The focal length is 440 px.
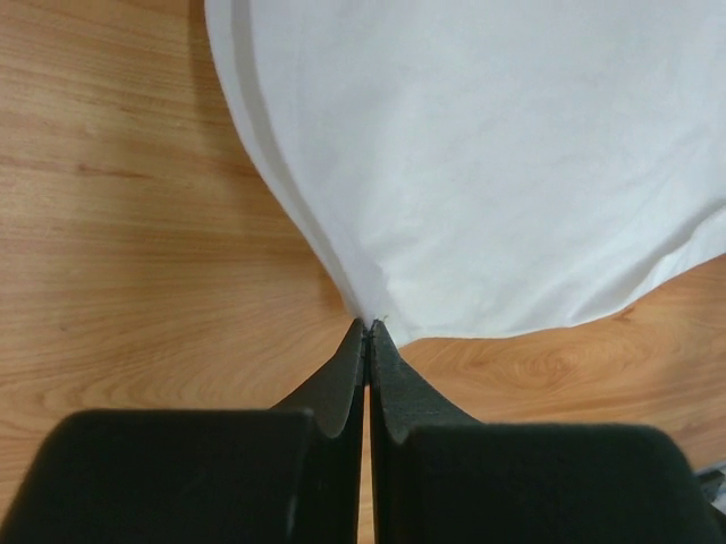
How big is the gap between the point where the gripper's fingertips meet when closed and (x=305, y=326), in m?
0.05

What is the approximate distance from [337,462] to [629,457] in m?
0.03

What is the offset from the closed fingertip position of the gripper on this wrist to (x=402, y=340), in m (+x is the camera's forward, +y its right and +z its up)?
(0.070, 0.017, -0.012)

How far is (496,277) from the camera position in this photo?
0.23m

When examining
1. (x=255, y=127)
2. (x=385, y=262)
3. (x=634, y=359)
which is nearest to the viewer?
(x=255, y=127)

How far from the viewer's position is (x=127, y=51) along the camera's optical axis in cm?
12.9

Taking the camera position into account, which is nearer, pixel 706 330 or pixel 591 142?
pixel 591 142

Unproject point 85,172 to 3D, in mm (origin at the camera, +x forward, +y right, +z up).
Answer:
(135, -88, 31)

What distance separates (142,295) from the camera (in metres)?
0.15

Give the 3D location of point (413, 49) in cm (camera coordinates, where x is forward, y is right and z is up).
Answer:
(16.6, 1.6, 8.6)

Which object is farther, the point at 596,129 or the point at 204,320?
the point at 596,129

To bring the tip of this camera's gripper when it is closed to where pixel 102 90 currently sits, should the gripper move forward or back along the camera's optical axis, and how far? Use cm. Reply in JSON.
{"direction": "back", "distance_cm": 2.0}

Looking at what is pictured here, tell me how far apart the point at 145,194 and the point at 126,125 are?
22 mm

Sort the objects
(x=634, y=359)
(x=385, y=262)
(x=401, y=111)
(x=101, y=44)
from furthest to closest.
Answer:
(x=634, y=359) > (x=385, y=262) > (x=401, y=111) > (x=101, y=44)

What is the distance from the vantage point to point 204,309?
0.17m

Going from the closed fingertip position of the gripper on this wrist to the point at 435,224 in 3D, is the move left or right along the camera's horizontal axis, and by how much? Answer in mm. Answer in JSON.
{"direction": "right", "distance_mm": 31}

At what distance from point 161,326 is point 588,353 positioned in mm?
277

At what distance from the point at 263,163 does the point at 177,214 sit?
0.04 m

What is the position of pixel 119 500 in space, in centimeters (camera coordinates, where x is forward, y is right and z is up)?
(2.9, -1.7, -1.5)

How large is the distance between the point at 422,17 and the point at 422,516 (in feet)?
0.57

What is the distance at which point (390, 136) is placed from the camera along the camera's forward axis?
17.6 cm

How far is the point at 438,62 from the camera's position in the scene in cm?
17.4

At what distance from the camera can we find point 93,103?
0.13 meters

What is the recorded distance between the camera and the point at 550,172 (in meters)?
0.23

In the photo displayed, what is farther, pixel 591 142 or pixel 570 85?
pixel 591 142

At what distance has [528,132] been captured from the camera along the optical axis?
0.687 feet

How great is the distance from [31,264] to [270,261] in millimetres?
76
